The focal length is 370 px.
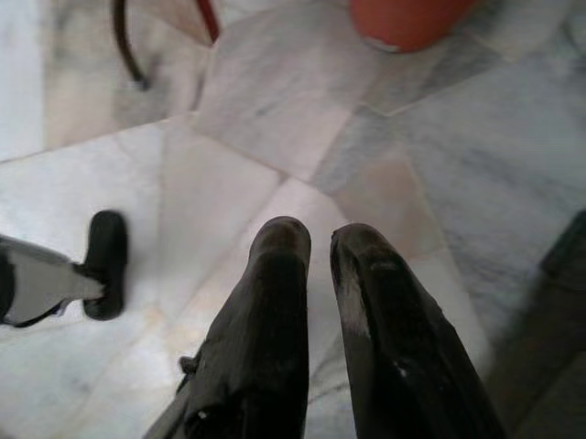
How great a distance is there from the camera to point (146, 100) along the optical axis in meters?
0.658

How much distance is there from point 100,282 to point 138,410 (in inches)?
9.71

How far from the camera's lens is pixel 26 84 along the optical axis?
0.672m

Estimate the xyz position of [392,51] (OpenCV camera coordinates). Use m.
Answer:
(0.172, -0.286, 0.631)

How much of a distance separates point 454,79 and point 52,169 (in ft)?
2.398

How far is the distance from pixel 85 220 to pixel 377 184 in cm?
52.3

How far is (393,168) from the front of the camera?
0.634m

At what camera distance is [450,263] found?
628mm

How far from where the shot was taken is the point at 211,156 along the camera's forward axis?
2.134 ft

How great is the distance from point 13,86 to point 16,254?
0.455 m

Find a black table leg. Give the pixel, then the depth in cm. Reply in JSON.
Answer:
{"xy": [124, 47], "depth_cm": 56.3}

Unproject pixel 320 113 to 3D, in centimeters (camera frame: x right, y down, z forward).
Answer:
(4.8, -18.1, 64.3)

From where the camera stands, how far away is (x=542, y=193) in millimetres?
623

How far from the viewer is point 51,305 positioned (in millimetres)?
444

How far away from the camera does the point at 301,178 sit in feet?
2.107
